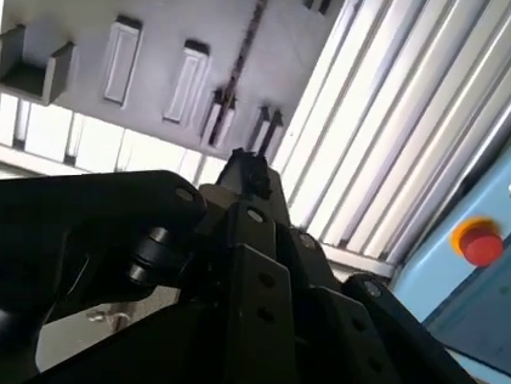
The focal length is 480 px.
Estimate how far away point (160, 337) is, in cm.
7.7
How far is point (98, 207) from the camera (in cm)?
9.4
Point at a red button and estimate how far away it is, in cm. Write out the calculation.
Pixel: (481, 243)
Edges: (465, 258), (497, 234)
Size in pixels = sqrt((497 - 465)**2 + (258 - 234)**2) = 40 px
Real size ~ 2.9 cm
Depth = focal length * real size / size in pixels = 480 * 2.9 / 40 = 34.8 cm
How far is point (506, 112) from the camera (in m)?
0.356
